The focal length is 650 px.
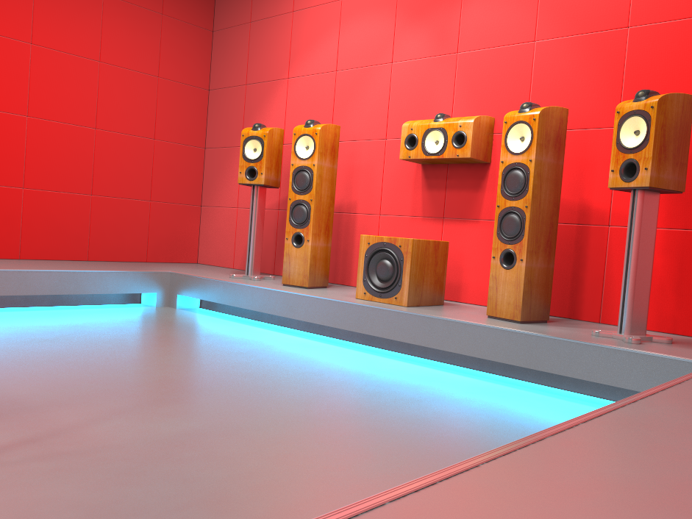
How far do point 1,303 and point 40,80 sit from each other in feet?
5.43

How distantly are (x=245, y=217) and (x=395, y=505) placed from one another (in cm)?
453

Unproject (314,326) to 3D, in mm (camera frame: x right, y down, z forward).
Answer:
(-189, 398, 3891)

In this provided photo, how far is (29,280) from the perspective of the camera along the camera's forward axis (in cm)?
384

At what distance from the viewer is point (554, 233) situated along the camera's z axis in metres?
3.17

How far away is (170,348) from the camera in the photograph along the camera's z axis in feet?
10.1

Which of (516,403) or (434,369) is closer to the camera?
(516,403)

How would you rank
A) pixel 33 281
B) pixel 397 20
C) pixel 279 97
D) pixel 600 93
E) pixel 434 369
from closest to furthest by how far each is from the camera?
pixel 434 369 < pixel 600 93 < pixel 33 281 < pixel 397 20 < pixel 279 97

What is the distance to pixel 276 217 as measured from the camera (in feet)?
16.4

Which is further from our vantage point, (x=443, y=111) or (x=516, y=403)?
(x=443, y=111)

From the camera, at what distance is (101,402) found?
211cm

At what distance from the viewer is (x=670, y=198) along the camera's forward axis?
3.15 meters

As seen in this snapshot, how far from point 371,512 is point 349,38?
13.6 feet

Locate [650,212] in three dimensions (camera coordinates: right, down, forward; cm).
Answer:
(129, -20, 278)

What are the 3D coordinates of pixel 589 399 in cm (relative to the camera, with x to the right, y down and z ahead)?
(101, 58, 271)

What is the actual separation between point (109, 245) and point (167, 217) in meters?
0.56

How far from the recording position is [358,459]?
1761 mm

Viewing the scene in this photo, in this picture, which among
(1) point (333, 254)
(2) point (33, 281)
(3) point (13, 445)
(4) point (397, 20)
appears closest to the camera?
(3) point (13, 445)

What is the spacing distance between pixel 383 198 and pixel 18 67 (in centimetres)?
266

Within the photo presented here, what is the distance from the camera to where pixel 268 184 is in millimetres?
4389

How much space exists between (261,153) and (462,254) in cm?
149

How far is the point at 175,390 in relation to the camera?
2.33 meters

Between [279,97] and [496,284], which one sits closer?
[496,284]
